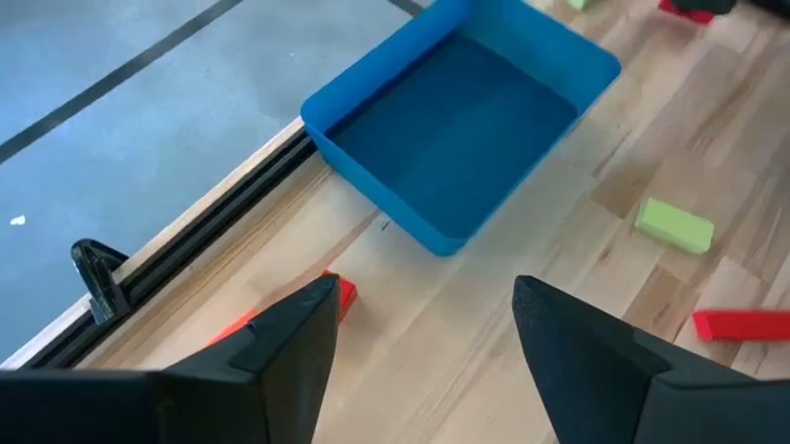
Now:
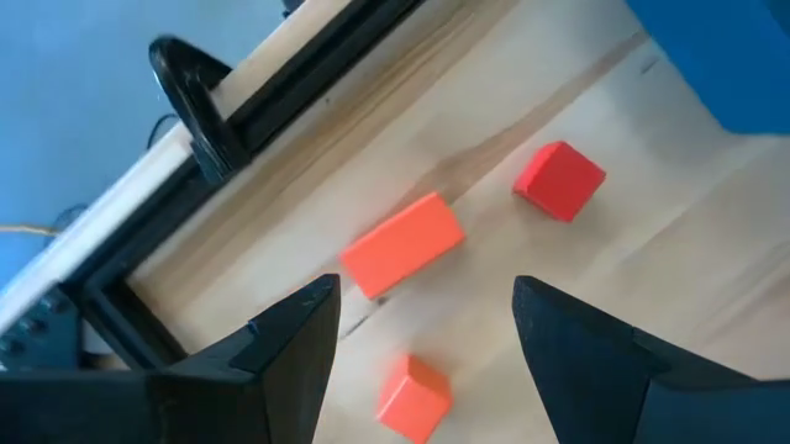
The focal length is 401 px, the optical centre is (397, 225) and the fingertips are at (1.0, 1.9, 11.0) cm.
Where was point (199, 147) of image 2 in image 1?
[95, 301]
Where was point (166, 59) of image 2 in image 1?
[82, 251]
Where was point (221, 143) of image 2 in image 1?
[111, 298]
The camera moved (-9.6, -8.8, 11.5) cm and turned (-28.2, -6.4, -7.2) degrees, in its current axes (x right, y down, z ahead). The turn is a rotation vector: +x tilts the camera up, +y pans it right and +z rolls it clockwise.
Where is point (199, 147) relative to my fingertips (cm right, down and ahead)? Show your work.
Same point in image 1: (95, 301)
Lens distortion: small
Without the rotation = (95, 301) rotated by (28.2, 6.4, 7.2) degrees = (153, 65)
Disparity in y = 65 - 147 = -82 px
Pixels from centre = 65 - 225 = -160 px
Depth = (focal length * move down - pixels from centre * move ahead) / disparity = (401 * (-8.8) - (-160) * 11.5) / (-82) = (-3528.8 - (-1840)) / (-82) = -1688.8 / (-82) = 20.6 cm
Right of the camera: about -10.3 cm
Down from the camera: about -4.1 cm
From the fingertips = (right, down, depth) - fingertips = (-10.3, -4.1, 20.6) - (1.0, 1.9, 11.0) = (-11.3, -6.0, 9.6) cm
Would closing now pinch that exact spot? no
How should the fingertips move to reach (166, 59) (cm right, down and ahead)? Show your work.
Same point in image 1: (82, 251)
Lens distortion: small
Without the rotation = (82, 251) rotated by (28.2, 6.4, 7.2) degrees = (130, 8)
Disparity in y = 8 - 59 = -51 px
Pixels from centre = 8 - 225 = -217 px
Depth = (focal length * move down - pixels from centre * move ahead) / disparity = (401 * (-8.8) - (-217) * 11.5) / (-51) = (-3528.8 - (-2495.5)) / (-51) = -1033.3 / (-51) = 20.3 cm
Right of the camera: about -11.9 cm
Down from the camera: about -8.5 cm
From the fingertips = (right, down, depth) - fingertips = (-11.9, -8.5, 20.3) - (1.0, 1.9, 11.0) = (-12.9, -10.4, 9.3) cm
Would closing now pinch that exact spot? no
